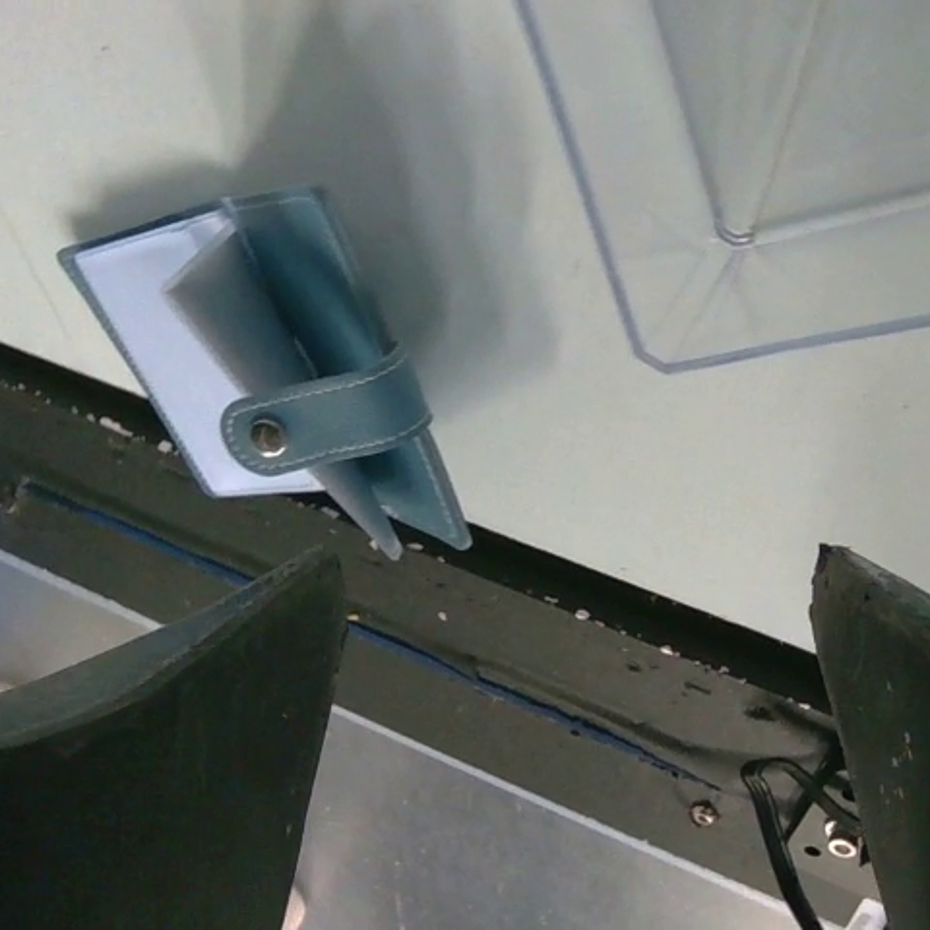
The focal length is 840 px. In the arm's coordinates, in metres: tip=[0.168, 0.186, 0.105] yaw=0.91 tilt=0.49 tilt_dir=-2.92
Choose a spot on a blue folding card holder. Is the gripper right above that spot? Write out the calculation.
Blue folding card holder: pixel (221, 289)
Going straight down, the gripper lands at: (712, 353)
Error right in the picture ≈ -0.111 m
Error up in the picture ≈ 0.022 m
Picture right, in the arm's axes = (cos(yaw), sin(yaw)) = (cos(0.91), sin(0.91)) = (0.614, 0.790)
Picture up, in the arm's axes = (-sin(yaw), cos(yaw)) = (-0.790, 0.614)
Move = error right × picture right + error up × picture up = -0.111 × (0.614, 0.790) + 0.022 × (-0.790, 0.614) = (-0.086, -0.074) m
Goal = tip + move = (0.168, 0.186) + (-0.086, -0.074) = (0.082, 0.112) m
Distance to move = √((-0.086)² + (-0.074)²) = 0.113 m
Lined up (within 0.02 m)? 0.113 ≥ 0.02, so no
